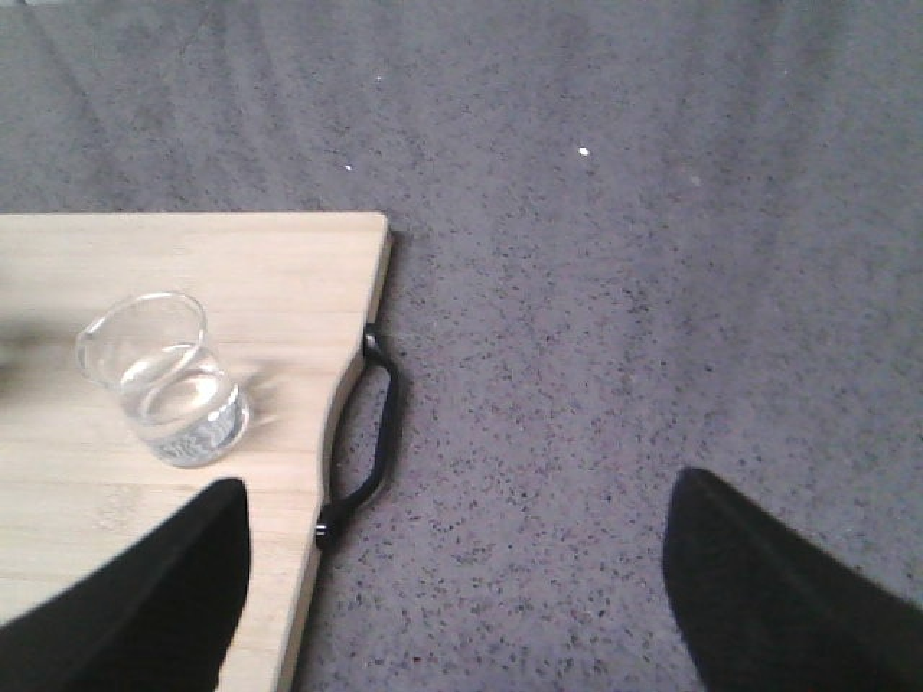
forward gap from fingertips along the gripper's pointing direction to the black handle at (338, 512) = 14.4 cm
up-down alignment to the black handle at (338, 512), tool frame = Down 9.8 cm
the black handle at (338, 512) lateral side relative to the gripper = Left
